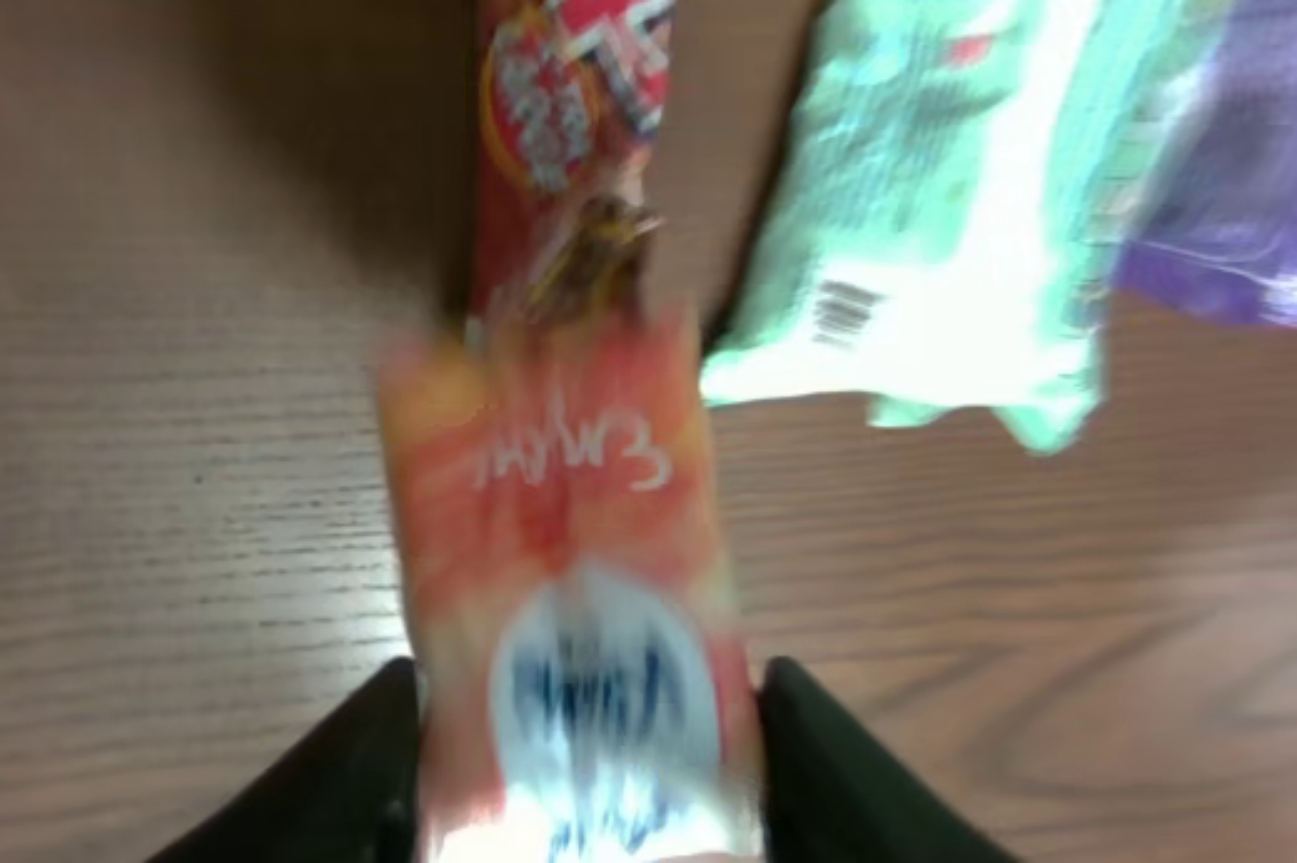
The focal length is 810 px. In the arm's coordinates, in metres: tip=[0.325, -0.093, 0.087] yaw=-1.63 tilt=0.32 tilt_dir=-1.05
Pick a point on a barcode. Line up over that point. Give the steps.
Barcode: pixel (846, 303)
Going straight down, the gripper lands at: (576, 702)
Error right in the picture ≈ 0.073 m
Error up in the picture ≈ 0.035 m
Picture right, in the arm's axes = (cos(yaw), sin(yaw)) = (cos(-1.63), sin(-1.63)) = (-0.059, -0.998)
Picture up, in the arm's axes = (-sin(yaw), cos(yaw)) = (0.998, -0.059)
Move = error right × picture right + error up × picture up = 0.073 × (-0.059, -0.998) + 0.035 × (0.998, -0.059) = (0.031, -0.075) m
Goal = tip + move = (0.325, -0.093) + (0.031, -0.075) = (0.356, -0.168) m
Length of the move = √(0.031² + (-0.075)²) = 0.081 m
Lined up before the move (within 0.02 m)? 0.081 ≥ 0.02, so no
